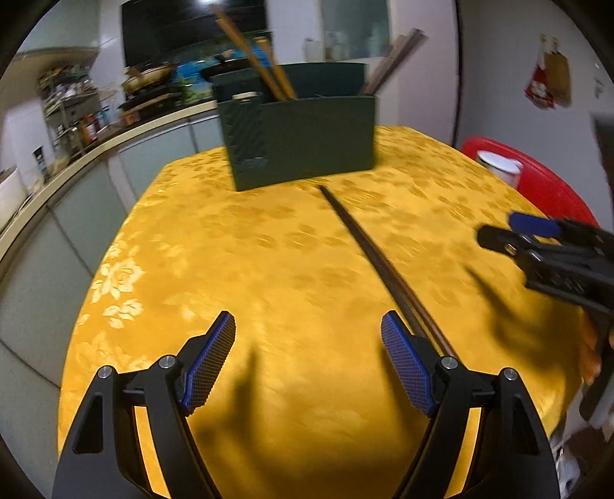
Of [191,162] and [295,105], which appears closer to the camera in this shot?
[295,105]

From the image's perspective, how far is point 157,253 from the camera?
0.225 m

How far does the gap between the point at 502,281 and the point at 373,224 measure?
142 millimetres

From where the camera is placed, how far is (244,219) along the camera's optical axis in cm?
25.5

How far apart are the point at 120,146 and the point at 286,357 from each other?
3.594 ft

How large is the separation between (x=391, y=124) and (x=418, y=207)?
27.60 inches

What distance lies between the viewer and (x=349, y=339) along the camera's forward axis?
0.144 meters

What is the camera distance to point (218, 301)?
6.87 inches

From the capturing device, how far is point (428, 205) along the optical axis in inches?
9.84

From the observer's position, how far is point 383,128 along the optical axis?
0.528m

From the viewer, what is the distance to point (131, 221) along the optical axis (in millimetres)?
288

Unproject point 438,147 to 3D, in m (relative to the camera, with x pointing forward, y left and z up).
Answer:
(0.422, -0.291, 0.237)

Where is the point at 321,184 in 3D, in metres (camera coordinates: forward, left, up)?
(0.298, -0.020, 0.091)

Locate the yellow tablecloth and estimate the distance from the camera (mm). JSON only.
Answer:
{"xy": [230, 249], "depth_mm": 219}

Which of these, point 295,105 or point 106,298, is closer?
point 106,298

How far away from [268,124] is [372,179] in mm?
156

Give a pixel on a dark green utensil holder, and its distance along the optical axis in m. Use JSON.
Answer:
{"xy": [303, 142], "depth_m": 0.279}

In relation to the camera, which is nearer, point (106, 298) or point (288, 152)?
point (106, 298)

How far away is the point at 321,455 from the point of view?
92 millimetres
